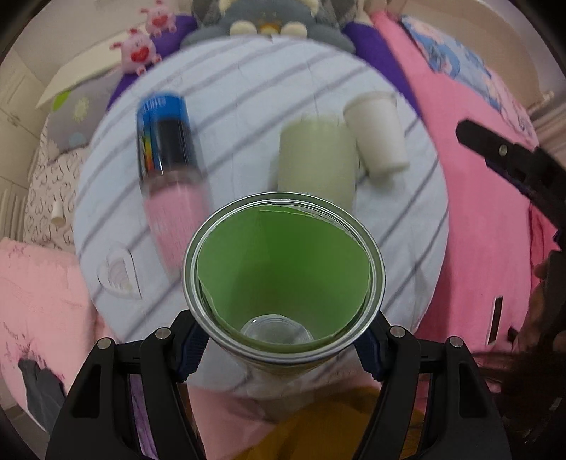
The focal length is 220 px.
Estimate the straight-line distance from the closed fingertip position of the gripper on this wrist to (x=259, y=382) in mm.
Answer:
152

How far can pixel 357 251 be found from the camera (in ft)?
0.258

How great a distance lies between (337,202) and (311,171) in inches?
1.35

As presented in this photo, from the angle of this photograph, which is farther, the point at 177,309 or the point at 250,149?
the point at 250,149

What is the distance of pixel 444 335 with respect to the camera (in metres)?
0.405

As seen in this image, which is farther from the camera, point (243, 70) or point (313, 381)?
point (243, 70)

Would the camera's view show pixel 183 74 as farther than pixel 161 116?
Yes

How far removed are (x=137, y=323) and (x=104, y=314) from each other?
0.056m

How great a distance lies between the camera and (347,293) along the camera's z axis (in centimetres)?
8.1

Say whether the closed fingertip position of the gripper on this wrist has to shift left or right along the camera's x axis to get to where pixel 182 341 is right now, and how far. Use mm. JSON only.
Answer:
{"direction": "left", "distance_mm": 36}

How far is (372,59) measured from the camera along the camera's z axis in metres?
0.484

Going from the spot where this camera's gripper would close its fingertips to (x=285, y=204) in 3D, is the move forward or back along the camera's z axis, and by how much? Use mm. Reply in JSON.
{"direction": "back", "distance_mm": 43}

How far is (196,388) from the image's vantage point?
19.6cm

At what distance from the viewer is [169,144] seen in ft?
0.578

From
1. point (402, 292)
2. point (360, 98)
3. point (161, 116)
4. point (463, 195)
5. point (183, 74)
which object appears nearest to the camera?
point (161, 116)

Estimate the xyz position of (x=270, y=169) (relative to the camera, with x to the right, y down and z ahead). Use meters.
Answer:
(-0.009, -0.072, 0.240)

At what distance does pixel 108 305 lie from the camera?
197mm

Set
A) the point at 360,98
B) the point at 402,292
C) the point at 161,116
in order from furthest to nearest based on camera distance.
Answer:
the point at 402,292, the point at 360,98, the point at 161,116

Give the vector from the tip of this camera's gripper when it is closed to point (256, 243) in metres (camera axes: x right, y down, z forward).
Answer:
(-0.009, -0.030, -0.040)

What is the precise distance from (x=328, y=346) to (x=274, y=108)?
10.90 inches

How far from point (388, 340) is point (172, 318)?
213 millimetres

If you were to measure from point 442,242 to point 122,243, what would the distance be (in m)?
0.417

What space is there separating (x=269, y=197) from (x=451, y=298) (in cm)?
58.6

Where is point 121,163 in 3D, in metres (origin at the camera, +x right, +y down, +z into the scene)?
(-0.207, -0.091, 0.224)

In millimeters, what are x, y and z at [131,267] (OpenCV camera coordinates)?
(-168, 40, 207)

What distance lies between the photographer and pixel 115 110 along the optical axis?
9.28 inches

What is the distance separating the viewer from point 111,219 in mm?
212
